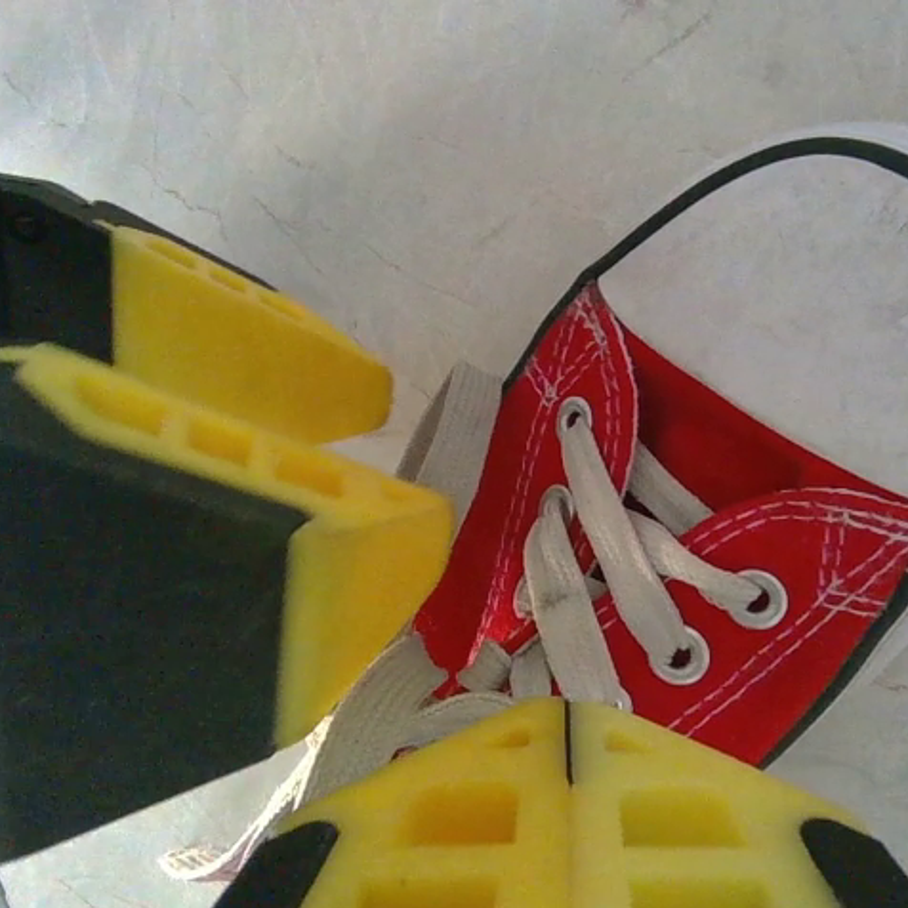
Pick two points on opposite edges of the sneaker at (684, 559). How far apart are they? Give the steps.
Actual size ≈ 8.3 cm
Edges: (523, 358), (813, 719)
Size in the image = √((813 - 523)² + (719 - 358)²) = 463 px
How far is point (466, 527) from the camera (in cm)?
15.3
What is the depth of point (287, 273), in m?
0.218
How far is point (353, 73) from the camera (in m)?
0.211
